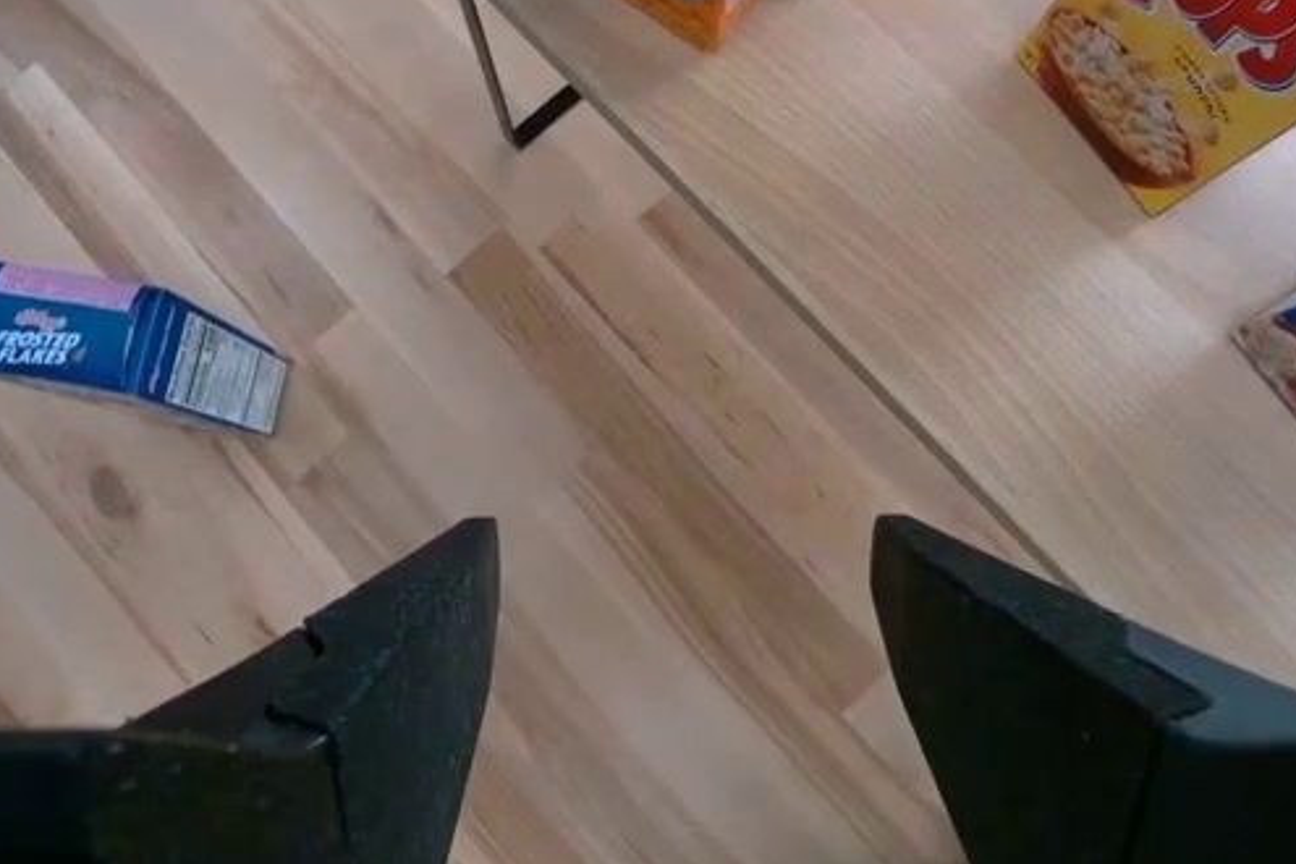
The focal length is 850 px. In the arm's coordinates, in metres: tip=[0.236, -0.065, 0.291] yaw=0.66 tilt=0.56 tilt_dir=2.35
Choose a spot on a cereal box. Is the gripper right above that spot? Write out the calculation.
Cereal box: at (1213, 32)
Spot straight below the gripper: (683, 564)
Gap right in the image ≈ 0.136 m
Gap up in the image ≈ 0.134 m
Image right, in the arm's axes = (cos(yaw), sin(yaw)) = (cos(0.66), sin(0.66)) = (0.790, 0.613)
Image up, in the arm's axes = (-sin(yaw), cos(yaw)) = (-0.613, 0.790)
Move = gap right × image right + gap up × image up = 0.136 × (0.790, 0.613) + 0.134 × (-0.613, 0.790) = (0.025, 0.189) m
Target = tip + move = (0.236, -0.065) + (0.025, 0.189) = (0.261, 0.124) m
Length of the move = √(0.025² + 0.189²) = 0.191 m
Lined up (within 0.02 m)? 0.191 ≥ 0.02, so no
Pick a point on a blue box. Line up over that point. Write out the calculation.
Blue box: at (79, 333)
Spot straight below the gripper: (683, 564)
Gap right in the image ≈ -0.218 m
Gap up in the image ≈ 0.079 m
Image right, in the arm's axes = (cos(yaw), sin(yaw)) = (cos(0.66), sin(0.66)) = (0.790, 0.613)
Image up, in the arm's axes = (-sin(yaw), cos(yaw)) = (-0.613, 0.790)
Move = gap right × image right + gap up × image up = -0.218 × (0.790, 0.613) + 0.079 × (-0.613, 0.790) = (-0.221, -0.071) m
Target = tip + move = (0.236, -0.065) + (-0.221, -0.071) = (0.015, -0.136) m
Length of the move = √((-0.221)² + (-0.071)²) = 0.232 m
Lined up to begin with (within 0.02 m)? 0.232 ≥ 0.02, so no
